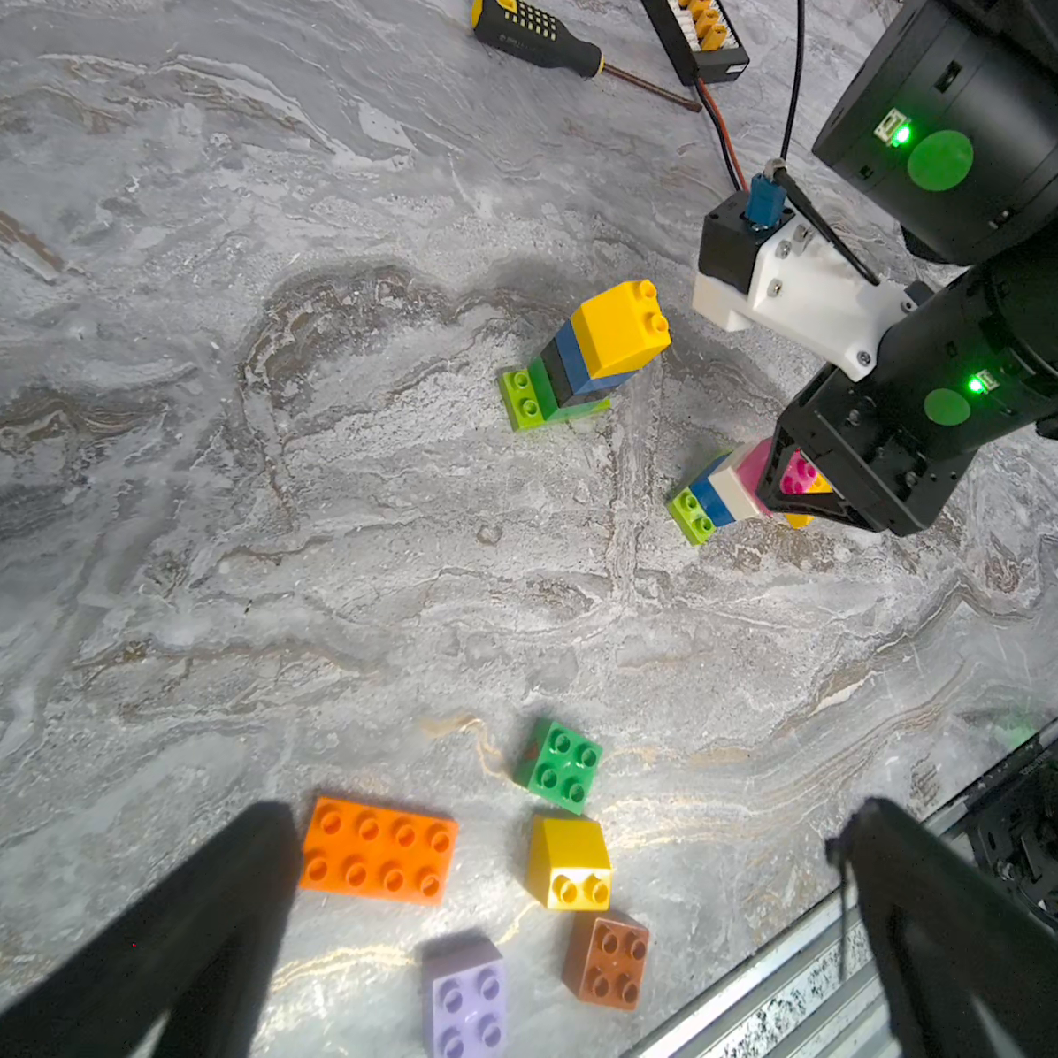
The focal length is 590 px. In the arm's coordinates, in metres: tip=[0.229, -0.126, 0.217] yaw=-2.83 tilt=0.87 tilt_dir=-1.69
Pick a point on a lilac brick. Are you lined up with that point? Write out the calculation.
Lilac brick: at (462, 975)
Spot straight below the gripper: (379, 743)
Offset right in the image: about 0.039 m
Offset up in the image: about -0.085 m
Image right, in the arm's axes = (cos(yaw), sin(yaw)) = (cos(-2.83), sin(-2.83)) = (-0.952, -0.307)
Image up, in the arm's axes = (-sin(yaw), cos(yaw)) = (0.307, -0.952)
Move = offset right * image right + offset up * image up = 0.039 * (-0.952, -0.307) + (-0.085) * (0.307, -0.952) = (-0.063, 0.069) m
Goal = tip + move = (0.229, -0.126) + (-0.063, 0.069) = (0.166, -0.057) m
Distance to move = sqrt((-0.063)^2 + 0.069^2) = 0.093 m
Lined up (within 0.02 m)? 0.093 >= 0.02, so no
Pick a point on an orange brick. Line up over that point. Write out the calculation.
Orange brick: at (379, 853)
Spot straight below the gripper: (379, 743)
Offset right in the image: about 0.002 m
Offset up in the image: about -0.040 m
Image right, in the arm's axes = (cos(yaw), sin(yaw)) = (cos(-2.83), sin(-2.83)) = (-0.952, -0.307)
Image up, in the arm's axes = (-sin(yaw), cos(yaw)) = (0.307, -0.952)
Move = offset right * image right + offset up * image up = 0.002 * (-0.952, -0.307) + (-0.040) * (0.307, -0.952) = (-0.014, 0.037) m
Goal = tip + move = (0.229, -0.126) + (-0.014, 0.037) = (0.215, -0.089) m
Distance to move = sqrt((-0.014)^2 + 0.037^2) = 0.040 m
Lined up already (within 0.02 m)? 0.040 >= 0.02, so no
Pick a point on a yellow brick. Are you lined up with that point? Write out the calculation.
Yellow brick: at (568, 878)
Spot straight below the gripper: (379, 743)
Offset right in the image: about 0.083 m
Offset up in the image: about -0.054 m
Image right, in the arm's axes = (cos(yaw), sin(yaw)) = (cos(-2.83), sin(-2.83)) = (-0.952, -0.307)
Image up, in the arm's axes = (-sin(yaw), cos(yaw)) = (0.307, -0.952)
Move = offset right * image right + offset up * image up = 0.083 * (-0.952, -0.307) + (-0.054) * (0.307, -0.952) = (-0.096, 0.026) m
Goal = tip + move = (0.229, -0.126) + (-0.096, 0.026) = (0.133, -0.100) m
Distance to move = sqrt((-0.096)^2 + 0.026^2) = 0.099 m
Lined up (within 0.02 m)? 0.099 >= 0.02, so no
